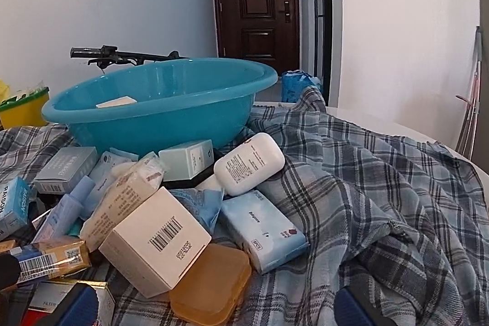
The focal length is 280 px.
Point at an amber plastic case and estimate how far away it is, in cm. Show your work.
Location: (211, 288)
Edges: (185, 321), (244, 251)
Apparent span = sqrt((244 - 185)^2 + (321 - 251)^2) = 92 px
Physical span ≈ 6.2 cm
Depth = focal length * physical span / apparent span = 280 * 6.2 / 92 = 18.9 cm
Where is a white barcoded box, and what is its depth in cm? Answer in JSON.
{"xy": [156, 242], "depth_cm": 17.0}
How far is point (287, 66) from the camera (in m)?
3.74
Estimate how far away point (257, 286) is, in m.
0.19
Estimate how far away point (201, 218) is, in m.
0.21
